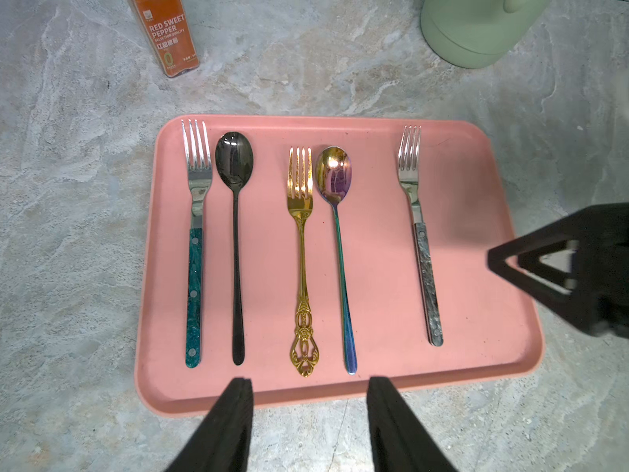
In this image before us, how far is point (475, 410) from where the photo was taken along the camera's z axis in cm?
25.0

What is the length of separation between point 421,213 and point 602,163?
0.28 metres

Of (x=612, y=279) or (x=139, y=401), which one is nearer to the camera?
(x=612, y=279)

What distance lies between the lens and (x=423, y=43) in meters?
0.37

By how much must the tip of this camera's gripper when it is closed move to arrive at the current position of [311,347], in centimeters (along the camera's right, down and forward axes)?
(-0.2, 4.5, 14.8)

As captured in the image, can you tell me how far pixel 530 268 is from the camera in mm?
191

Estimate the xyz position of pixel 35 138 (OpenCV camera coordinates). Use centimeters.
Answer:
(-28.3, -9.3, 26.5)

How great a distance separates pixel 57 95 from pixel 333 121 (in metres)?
0.30

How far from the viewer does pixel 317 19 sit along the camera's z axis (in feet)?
1.18

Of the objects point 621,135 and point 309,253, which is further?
point 621,135

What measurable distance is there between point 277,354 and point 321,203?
0.479ft

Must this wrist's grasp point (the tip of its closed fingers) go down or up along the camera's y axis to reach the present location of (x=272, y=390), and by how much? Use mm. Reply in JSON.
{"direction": "down", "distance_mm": 75}

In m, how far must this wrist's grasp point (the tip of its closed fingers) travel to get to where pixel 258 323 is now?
0.16

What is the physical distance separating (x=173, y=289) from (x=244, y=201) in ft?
0.34

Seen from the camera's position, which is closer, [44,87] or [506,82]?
[44,87]

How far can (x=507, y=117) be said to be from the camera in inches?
14.00

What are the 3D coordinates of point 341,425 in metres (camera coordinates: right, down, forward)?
(0.023, 0.156, 0.231)

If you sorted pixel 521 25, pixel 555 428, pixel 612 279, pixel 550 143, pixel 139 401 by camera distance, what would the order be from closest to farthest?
pixel 612 279, pixel 139 401, pixel 555 428, pixel 521 25, pixel 550 143

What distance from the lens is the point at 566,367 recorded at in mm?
274

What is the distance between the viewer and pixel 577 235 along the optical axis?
0.16 m

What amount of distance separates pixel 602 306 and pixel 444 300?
0.14 meters

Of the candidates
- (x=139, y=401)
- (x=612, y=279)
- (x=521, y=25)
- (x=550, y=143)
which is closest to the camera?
(x=612, y=279)

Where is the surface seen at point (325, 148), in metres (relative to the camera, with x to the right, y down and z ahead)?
(0.012, -0.093, 0.303)

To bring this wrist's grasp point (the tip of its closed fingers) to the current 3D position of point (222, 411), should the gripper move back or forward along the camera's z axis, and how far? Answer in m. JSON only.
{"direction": "back", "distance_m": 0.020}

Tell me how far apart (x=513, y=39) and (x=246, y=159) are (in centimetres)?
36.0

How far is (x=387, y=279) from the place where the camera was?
0.27 metres

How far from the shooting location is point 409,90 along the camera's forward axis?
1.132ft
